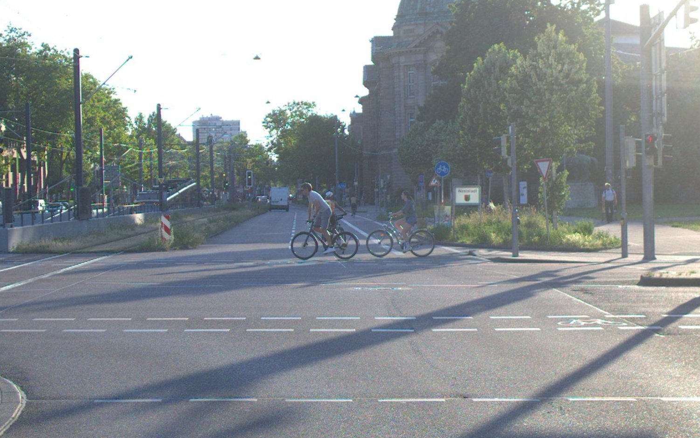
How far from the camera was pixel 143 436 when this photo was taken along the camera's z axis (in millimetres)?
10228

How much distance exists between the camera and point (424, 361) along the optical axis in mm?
15059

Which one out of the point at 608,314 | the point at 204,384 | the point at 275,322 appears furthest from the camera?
the point at 608,314

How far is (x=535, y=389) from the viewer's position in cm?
1273

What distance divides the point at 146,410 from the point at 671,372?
5149mm

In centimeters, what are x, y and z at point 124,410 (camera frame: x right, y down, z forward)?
(-162, 137, 1147)

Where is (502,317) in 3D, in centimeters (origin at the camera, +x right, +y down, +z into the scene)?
(191, 123, 2012)

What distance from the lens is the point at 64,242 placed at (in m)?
46.4

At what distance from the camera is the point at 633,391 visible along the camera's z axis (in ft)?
41.5

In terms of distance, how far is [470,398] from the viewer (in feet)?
40.7

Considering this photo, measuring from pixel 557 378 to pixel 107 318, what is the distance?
8074 millimetres

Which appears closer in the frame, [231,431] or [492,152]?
[231,431]

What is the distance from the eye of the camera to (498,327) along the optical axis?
61.4 feet

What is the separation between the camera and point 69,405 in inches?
469

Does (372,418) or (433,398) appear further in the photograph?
(433,398)

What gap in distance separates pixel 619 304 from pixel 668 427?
11814 millimetres

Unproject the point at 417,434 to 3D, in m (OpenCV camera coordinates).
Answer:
(0.44, 1.40, 10.45)

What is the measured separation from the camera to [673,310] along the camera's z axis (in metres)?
21.3

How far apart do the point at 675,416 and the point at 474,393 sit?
71.9 inches

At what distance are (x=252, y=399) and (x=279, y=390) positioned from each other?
2.47ft

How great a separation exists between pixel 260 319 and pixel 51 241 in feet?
88.6

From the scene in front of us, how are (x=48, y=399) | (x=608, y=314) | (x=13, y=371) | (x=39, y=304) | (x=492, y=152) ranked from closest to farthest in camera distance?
(x=48, y=399), (x=13, y=371), (x=608, y=314), (x=39, y=304), (x=492, y=152)

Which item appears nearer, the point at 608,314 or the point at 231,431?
the point at 231,431
